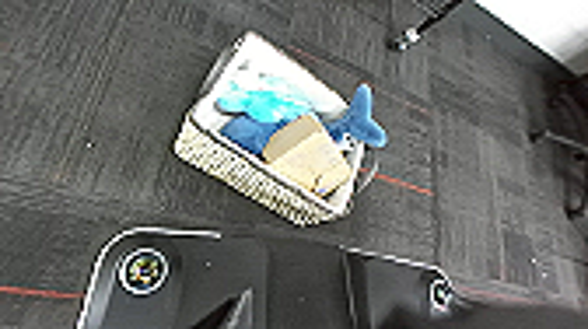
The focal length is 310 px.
Query: Can you tell whether the brown box is broader than 200 mm?
A) Yes
B) No
Result: B) No
Query: Compute the depth of the basket in camera coordinates.
A) 681 mm
B) 394 mm
Result: A) 681 mm
Query: What's the distance to the brown box from the camera position?
A) 1233 mm
B) 657 mm
Result: B) 657 mm
Query: Distance from the blue plush toy to the basket?
A) 170 mm
B) 313 mm
Result: B) 313 mm
